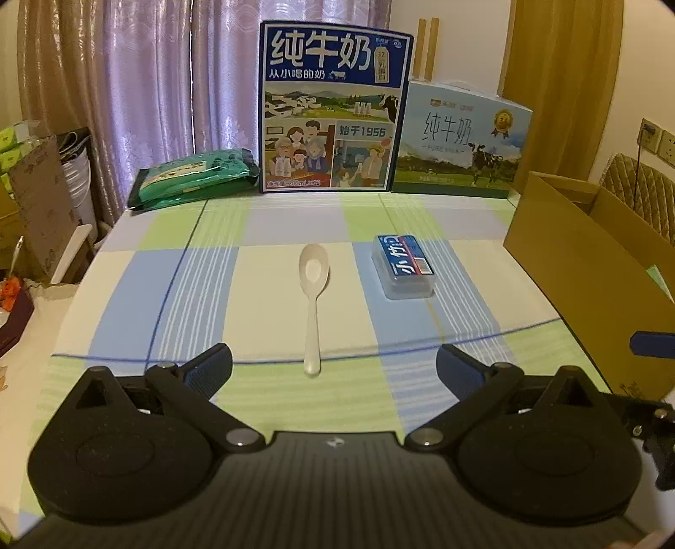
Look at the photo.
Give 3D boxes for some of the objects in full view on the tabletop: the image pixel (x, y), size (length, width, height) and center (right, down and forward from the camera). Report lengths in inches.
white spoon: [314, 267], [5.9, 1.3, 0.8], [-0.9, 1.1, 12.3] in

